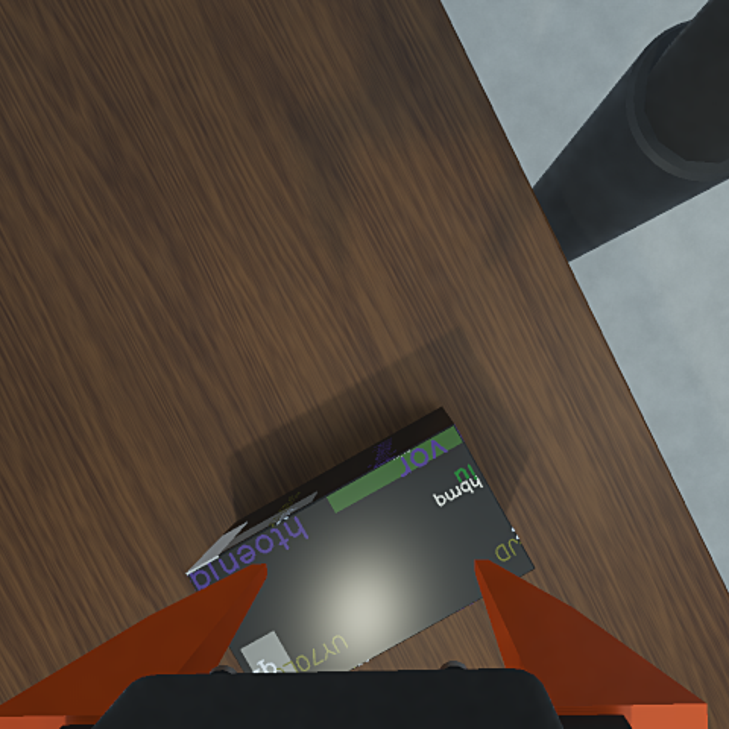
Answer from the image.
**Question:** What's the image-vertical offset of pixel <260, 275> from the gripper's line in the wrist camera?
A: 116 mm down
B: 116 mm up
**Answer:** B

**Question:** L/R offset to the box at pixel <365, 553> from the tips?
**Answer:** 7 mm to the left

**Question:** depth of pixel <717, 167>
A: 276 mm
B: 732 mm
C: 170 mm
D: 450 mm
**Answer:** A

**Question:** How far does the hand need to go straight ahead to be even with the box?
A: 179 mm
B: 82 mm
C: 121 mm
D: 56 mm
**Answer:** B

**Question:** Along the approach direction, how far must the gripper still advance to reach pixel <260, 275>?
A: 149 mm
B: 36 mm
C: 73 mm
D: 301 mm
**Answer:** A

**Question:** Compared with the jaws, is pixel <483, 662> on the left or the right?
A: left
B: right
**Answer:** B

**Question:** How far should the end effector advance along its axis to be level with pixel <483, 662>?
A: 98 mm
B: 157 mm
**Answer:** B

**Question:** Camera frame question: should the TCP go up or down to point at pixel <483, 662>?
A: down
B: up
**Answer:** A

